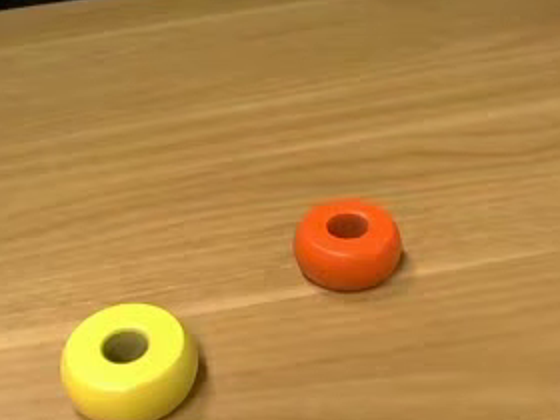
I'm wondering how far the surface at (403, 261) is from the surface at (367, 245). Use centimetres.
2.8 centimetres
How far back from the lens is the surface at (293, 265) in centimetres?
33.3 centimetres
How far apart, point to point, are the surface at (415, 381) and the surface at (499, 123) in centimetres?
18.8 centimetres
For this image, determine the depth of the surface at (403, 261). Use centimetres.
33.1 centimetres
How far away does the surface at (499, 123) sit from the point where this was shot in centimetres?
41.9 centimetres
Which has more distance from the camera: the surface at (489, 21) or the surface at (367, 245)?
the surface at (489, 21)
